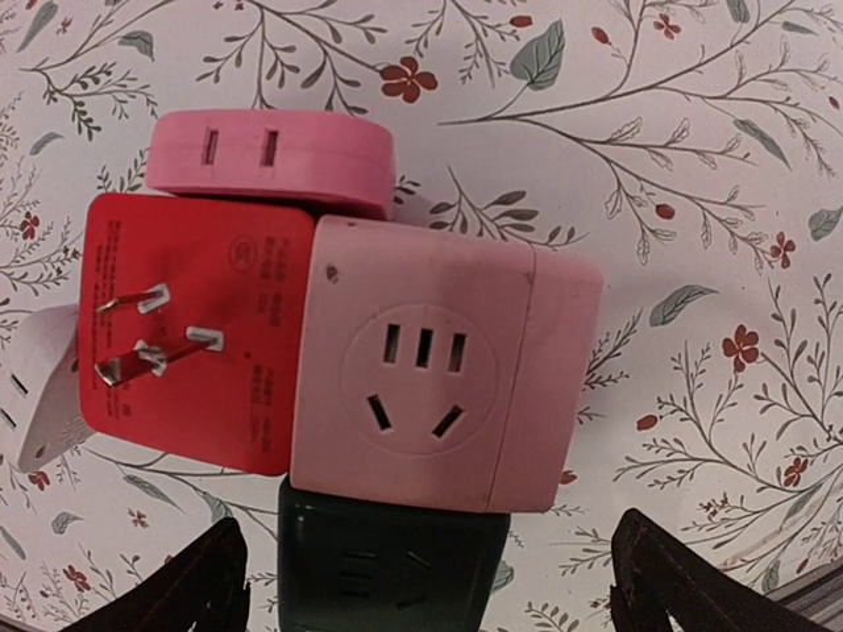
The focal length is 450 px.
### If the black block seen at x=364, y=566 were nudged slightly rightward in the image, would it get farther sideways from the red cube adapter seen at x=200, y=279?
Yes

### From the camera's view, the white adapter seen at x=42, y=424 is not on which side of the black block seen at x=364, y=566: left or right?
Right

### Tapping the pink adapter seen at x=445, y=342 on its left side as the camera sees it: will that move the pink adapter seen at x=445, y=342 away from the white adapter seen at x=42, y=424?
Yes

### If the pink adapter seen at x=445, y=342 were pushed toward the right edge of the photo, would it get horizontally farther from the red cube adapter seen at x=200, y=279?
Yes

